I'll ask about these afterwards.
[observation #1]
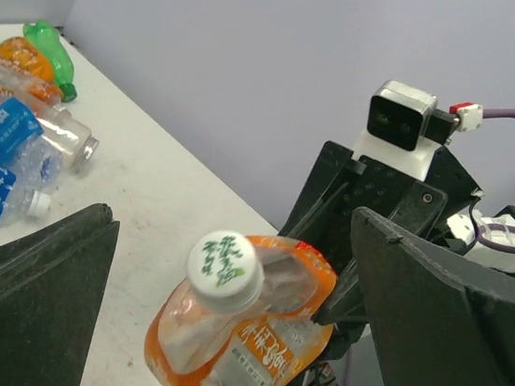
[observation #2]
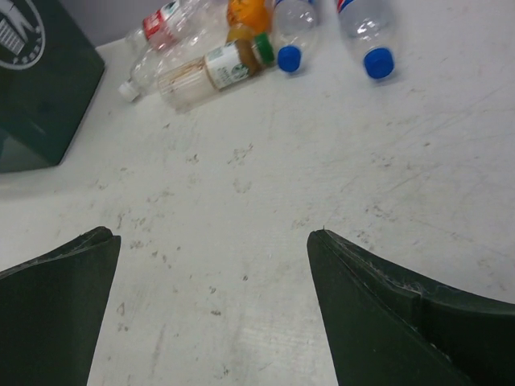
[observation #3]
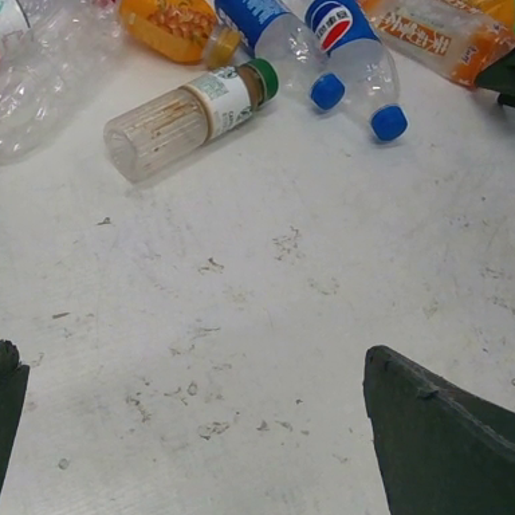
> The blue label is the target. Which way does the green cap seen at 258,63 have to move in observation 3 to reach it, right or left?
right
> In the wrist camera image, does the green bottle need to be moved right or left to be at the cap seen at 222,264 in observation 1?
right
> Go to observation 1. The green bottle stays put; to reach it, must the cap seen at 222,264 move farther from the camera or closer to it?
farther
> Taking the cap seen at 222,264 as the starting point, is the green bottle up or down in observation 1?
up
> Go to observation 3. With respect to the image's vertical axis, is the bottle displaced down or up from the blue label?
down
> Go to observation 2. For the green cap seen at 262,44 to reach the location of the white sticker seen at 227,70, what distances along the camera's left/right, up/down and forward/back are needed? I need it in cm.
left 5, down 3, forward 1
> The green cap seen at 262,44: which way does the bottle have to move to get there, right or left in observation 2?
left
